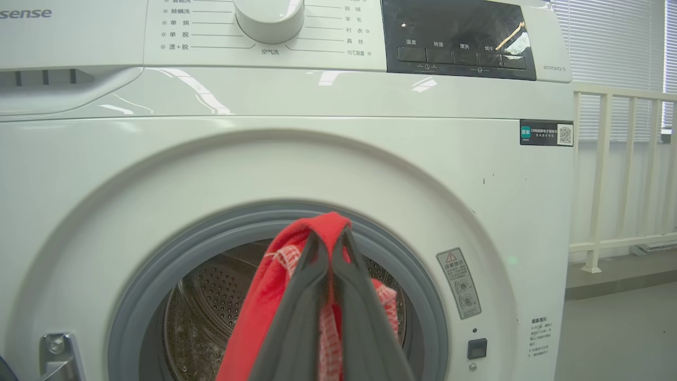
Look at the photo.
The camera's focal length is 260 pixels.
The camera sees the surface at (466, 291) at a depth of 10.7 in.
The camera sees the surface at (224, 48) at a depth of 7.4 in.
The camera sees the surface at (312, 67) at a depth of 7.8 in.
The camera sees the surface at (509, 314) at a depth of 10.6 in.
